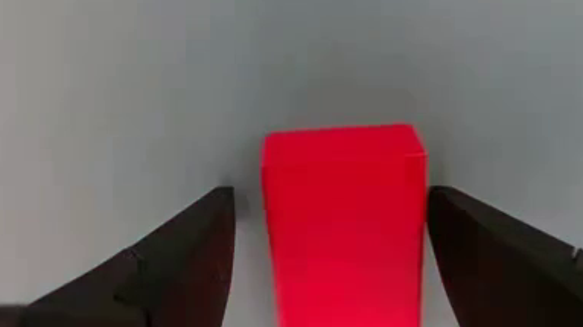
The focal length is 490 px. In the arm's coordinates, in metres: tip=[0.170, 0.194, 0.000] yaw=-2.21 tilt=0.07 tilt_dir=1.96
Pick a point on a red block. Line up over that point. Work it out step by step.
Red block: at (340, 256)
Where the gripper would land: (332, 204)
Gap right in the picture ≈ 0.001 m
Gap up in the picture ≈ -0.005 m
Picture right, in the arm's axes = (cos(yaw), sin(yaw)) = (cos(-2.21), sin(-2.21)) = (-0.597, -0.803)
Picture up, in the arm's axes = (-sin(yaw), cos(yaw)) = (0.803, -0.597)
Move = gap right * picture right + gap up * picture up = 0.001 * (-0.597, -0.803) + (-0.005) * (0.803, -0.597) = (-0.005, 0.002) m
Goal = tip + move = (0.170, 0.194) + (-0.005, 0.002) = (0.165, 0.196) m
Distance to move = sqrt((-0.005)^2 + 0.002^2) = 0.005 m
Lined up before moving (within 0.02 m)? 0.005 < 0.02, so yes
